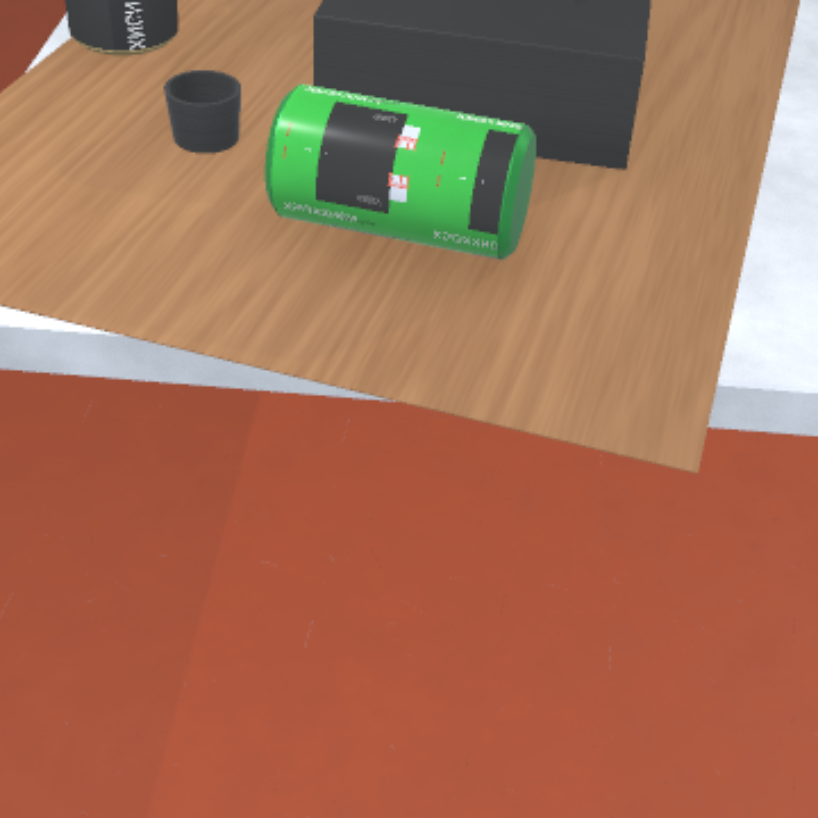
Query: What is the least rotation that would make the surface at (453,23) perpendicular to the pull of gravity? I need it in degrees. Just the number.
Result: 2
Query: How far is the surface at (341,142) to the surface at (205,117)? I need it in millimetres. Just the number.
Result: 115
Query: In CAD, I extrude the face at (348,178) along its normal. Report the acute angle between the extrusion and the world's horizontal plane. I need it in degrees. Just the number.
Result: 18
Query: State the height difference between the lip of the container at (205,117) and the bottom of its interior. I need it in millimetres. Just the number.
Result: 28
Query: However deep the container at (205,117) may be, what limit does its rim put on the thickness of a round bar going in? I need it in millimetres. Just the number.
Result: 36
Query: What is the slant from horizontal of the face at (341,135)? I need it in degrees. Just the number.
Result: 38
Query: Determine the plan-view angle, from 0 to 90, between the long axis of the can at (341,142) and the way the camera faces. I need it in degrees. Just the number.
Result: 76
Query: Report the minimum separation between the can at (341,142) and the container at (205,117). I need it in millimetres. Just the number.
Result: 49
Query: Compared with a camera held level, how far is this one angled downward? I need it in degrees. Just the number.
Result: 41
